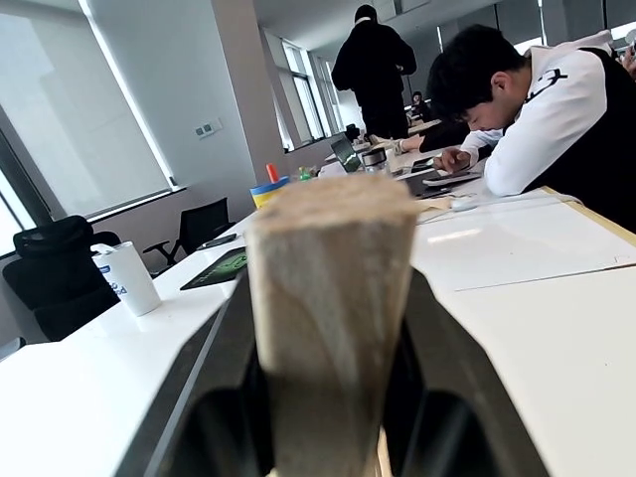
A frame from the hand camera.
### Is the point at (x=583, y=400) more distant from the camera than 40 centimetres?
No

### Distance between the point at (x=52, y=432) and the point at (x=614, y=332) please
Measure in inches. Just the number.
26.3

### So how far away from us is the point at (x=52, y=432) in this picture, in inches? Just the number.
16.0

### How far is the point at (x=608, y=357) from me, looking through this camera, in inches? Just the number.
9.8

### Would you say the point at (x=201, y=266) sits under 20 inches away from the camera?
No

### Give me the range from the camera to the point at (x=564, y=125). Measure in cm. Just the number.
59.5

